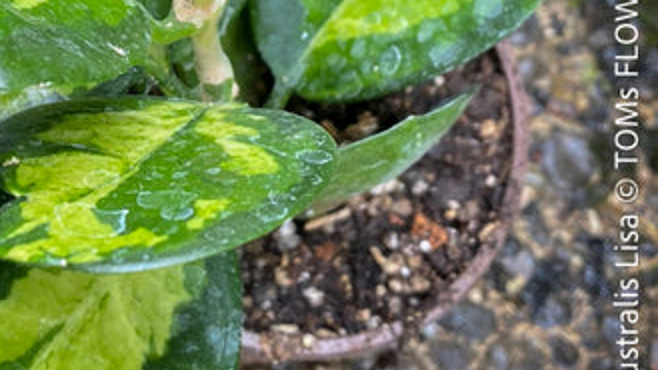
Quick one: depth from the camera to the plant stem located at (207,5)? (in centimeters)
34 cm
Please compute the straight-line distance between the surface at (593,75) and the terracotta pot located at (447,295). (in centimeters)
12 cm
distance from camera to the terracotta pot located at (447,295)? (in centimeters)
42 cm
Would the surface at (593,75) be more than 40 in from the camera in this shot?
no
